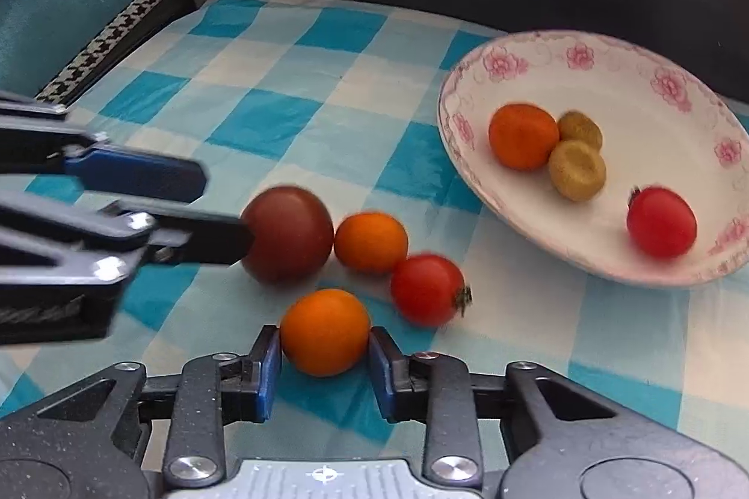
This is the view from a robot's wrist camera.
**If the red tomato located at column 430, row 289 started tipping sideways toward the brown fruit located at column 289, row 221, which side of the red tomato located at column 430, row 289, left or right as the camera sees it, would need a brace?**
left

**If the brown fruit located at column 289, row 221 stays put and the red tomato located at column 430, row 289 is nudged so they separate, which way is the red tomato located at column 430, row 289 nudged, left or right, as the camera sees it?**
right

